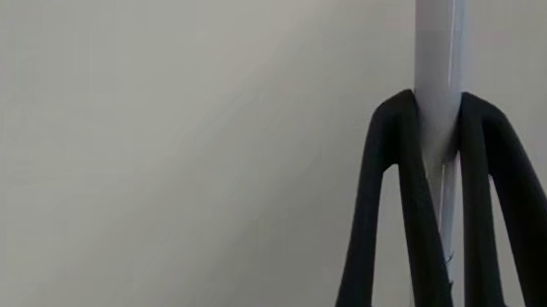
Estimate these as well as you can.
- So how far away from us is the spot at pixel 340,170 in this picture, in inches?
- 8.7in
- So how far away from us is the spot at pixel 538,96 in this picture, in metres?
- 0.217m
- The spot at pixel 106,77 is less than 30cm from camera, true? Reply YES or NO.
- YES
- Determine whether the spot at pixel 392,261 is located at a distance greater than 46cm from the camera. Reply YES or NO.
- NO
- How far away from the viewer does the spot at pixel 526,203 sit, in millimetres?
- 93mm
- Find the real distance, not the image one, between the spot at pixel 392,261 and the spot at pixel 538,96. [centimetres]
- 7.9cm
